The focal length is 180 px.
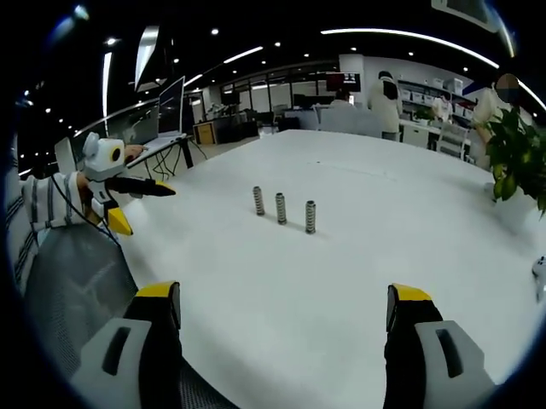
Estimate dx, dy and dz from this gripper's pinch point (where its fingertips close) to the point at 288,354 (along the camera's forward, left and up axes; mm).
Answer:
(15, -4, -88)

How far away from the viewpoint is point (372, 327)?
15.0 centimetres

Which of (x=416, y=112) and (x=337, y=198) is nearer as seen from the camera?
(x=337, y=198)

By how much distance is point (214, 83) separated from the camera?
498.4 centimetres

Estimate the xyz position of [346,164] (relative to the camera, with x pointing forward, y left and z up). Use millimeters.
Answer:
(560, -220, 147)

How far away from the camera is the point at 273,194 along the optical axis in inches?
16.64

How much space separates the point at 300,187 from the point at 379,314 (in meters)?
0.335

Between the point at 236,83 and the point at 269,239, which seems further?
the point at 236,83

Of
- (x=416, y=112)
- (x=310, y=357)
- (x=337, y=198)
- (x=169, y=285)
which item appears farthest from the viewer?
(x=416, y=112)

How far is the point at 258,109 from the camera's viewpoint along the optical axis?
5.287 meters

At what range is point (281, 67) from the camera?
4.467 m

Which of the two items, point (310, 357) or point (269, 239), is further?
point (269, 239)

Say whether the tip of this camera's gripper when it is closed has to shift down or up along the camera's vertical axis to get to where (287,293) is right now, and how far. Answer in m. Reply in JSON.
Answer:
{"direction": "down", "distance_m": 0.045}

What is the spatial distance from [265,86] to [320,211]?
606.7 centimetres

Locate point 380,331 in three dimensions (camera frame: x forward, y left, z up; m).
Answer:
(0.143, -0.110, -0.138)

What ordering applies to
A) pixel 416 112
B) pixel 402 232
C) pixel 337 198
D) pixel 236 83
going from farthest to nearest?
1. pixel 236 83
2. pixel 416 112
3. pixel 337 198
4. pixel 402 232

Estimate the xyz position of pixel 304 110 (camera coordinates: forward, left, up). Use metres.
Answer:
(4.113, -0.624, 2.503)

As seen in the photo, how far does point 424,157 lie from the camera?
0.641 m

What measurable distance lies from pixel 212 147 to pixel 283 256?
15.188 ft

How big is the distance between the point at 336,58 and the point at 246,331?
629.2 centimetres

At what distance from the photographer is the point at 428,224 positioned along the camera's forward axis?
0.899ft

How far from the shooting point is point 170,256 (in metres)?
0.270

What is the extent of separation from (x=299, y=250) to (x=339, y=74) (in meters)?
3.695

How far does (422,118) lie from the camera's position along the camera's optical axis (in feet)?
7.488

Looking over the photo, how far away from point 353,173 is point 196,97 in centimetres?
658.8

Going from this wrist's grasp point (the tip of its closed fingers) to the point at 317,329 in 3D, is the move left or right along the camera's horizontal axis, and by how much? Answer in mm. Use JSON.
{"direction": "right", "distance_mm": 37}

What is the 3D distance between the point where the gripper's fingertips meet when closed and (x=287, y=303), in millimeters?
87
